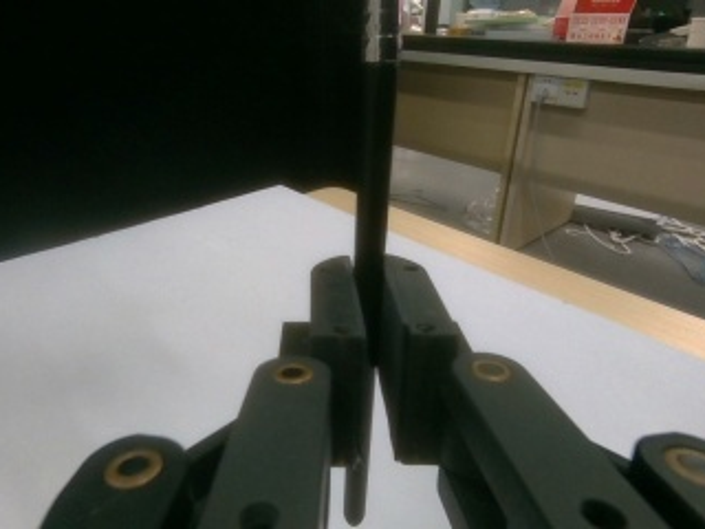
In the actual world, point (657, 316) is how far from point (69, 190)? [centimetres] 89.3
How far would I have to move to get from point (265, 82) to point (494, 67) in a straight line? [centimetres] 75.8
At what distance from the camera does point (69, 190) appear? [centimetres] 83.3
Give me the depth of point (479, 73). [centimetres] 158.1
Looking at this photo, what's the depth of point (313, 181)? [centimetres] 137.9
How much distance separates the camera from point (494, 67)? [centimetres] 150.1
